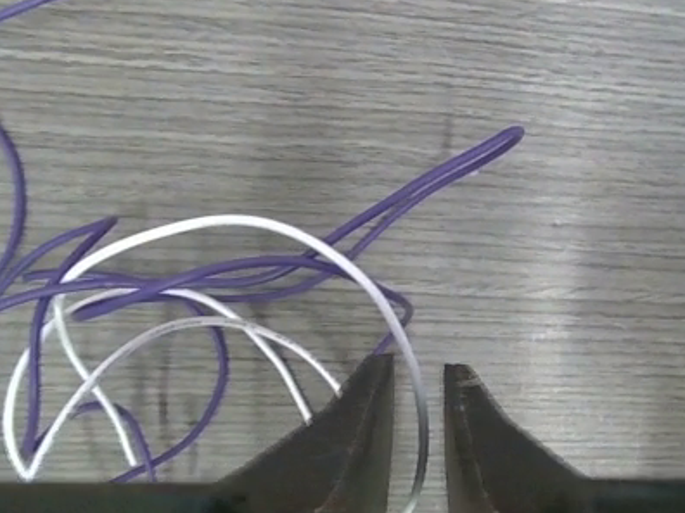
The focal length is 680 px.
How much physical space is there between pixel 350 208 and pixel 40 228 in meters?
0.076

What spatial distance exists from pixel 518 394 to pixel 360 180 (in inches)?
2.78

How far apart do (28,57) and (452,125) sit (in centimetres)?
10.3

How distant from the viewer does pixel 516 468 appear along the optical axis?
82mm

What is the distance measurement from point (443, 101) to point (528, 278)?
2.01 inches

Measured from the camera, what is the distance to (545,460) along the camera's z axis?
0.280 ft

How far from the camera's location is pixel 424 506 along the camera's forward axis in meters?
0.179

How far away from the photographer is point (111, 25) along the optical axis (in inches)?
6.84

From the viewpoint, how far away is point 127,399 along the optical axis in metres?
0.178

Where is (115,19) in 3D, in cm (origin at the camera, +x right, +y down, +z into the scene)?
(-5.4, -5.7, 17.4)

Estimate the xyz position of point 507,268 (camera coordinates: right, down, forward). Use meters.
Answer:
(0.044, 0.003, 0.176)

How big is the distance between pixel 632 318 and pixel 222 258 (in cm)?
11.0

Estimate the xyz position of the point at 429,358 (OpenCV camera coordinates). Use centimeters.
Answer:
(2.3, 2.7, 17.7)

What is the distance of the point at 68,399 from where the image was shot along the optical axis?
0.585 ft

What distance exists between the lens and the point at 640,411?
0.581ft

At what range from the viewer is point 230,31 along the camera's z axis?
6.83 inches

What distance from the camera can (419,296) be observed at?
176 mm

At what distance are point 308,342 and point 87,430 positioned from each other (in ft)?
0.198
